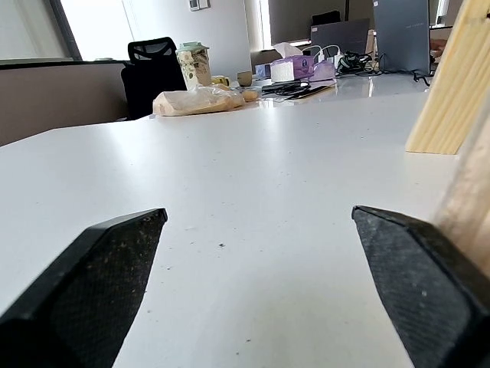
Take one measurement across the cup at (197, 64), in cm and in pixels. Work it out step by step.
True size: about 7.6 cm
Edge pixels: (180, 66), (208, 63)
Size in pixels = sqrt((208 - 180)^2 + (66 - 63)^2) = 28 px
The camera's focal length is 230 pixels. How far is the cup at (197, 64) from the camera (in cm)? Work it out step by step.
Depth = focal length * true size / size in pixels = 230 * 7.6 / 28 = 62.4 cm
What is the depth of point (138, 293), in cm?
7.9
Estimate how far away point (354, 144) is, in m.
0.25
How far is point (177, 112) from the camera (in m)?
0.52
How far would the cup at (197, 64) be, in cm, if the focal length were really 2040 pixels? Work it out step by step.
Depth = focal length * true size / size in pixels = 2040 * 7.6 / 28 = 553.7 cm
